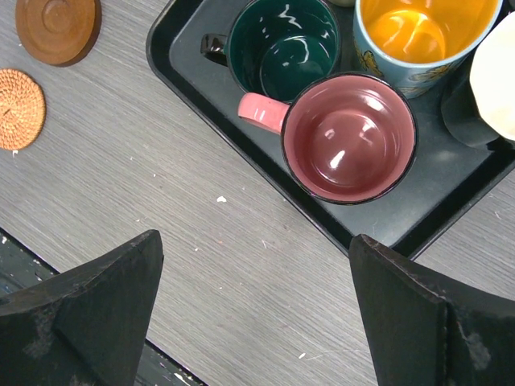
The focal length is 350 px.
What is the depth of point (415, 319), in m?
0.086
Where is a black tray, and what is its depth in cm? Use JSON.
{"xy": [455, 173], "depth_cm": 31.8}
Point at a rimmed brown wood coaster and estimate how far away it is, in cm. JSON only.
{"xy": [56, 23], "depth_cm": 39.7}
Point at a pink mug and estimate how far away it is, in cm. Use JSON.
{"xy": [345, 126], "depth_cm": 24.1}
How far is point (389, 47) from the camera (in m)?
0.317
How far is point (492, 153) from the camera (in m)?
0.308
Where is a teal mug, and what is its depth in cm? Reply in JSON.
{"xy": [277, 51], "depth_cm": 33.8}
